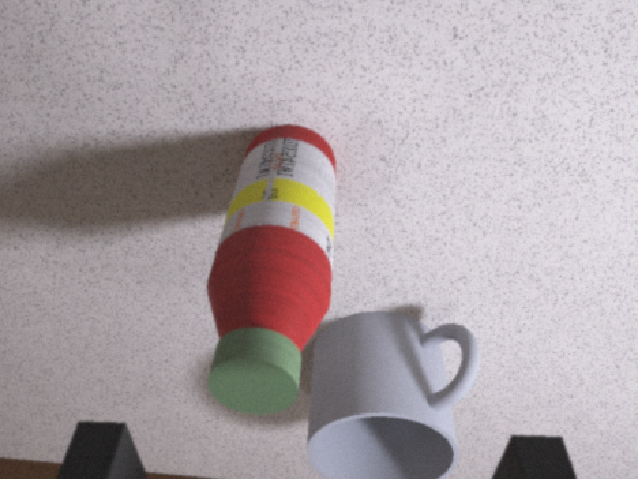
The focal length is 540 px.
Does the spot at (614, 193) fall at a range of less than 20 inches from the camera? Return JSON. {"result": true}
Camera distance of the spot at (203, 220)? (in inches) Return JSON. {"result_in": 12.3}
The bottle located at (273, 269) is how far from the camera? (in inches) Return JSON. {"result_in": 7.5}
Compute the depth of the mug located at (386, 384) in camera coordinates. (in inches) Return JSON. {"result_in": 12.1}
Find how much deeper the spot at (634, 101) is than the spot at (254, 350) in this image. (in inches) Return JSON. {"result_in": 3.4}
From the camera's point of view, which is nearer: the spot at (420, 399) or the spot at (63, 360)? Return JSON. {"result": "spot at (420, 399)"}
